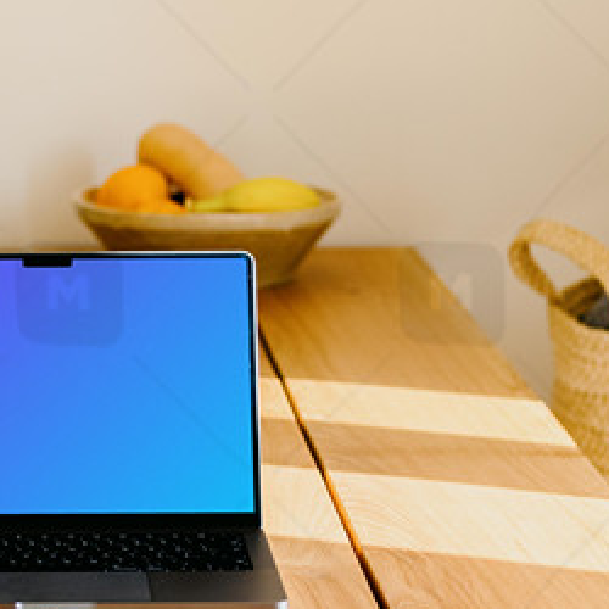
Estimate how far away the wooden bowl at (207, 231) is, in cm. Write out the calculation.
Edge pixels: (77, 218), (339, 216)
True size ≈ 28.1 cm
Apparent size = √((339 − 77)² + (218 − 216)²) = 262 px
Focal length ≈ 2500 px
Depth = focal length × true size ÷ apparent size = 2500 × 28.1 ÷ 262 = 268.1 cm
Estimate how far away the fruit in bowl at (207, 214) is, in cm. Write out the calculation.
Edge pixels: (114, 172), (307, 258)
True size ≈ 23.1 cm
Apparent size = √((307 − 114)² + (258 − 172)²) = 211 px
Depth = focal length × true size ÷ apparent size = 2500 × 23.1 ÷ 211 = 273.7 cm
